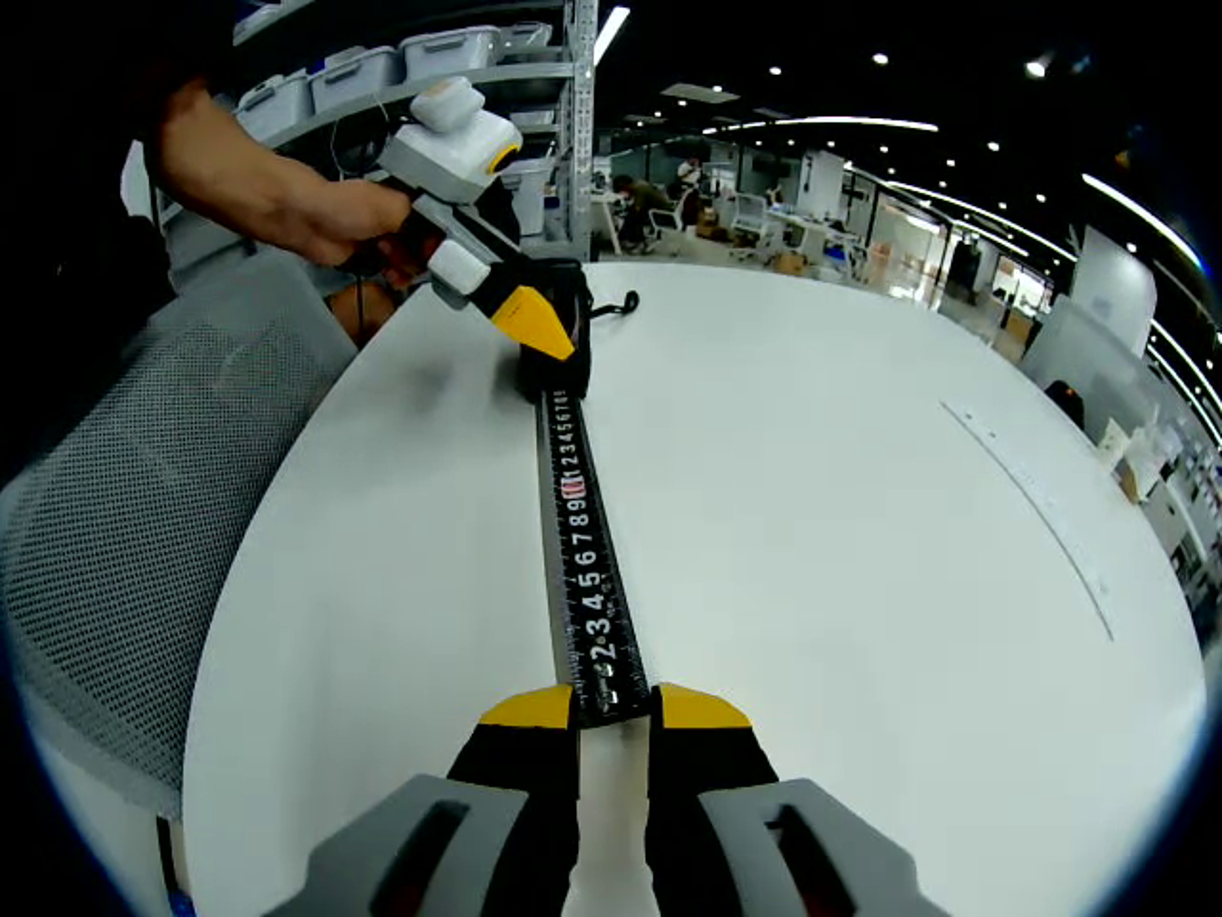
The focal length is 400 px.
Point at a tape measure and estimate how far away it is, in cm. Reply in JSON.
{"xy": [592, 621], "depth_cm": 13.3}
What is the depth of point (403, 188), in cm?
16.1
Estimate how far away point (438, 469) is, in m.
0.21
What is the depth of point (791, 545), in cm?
17.4
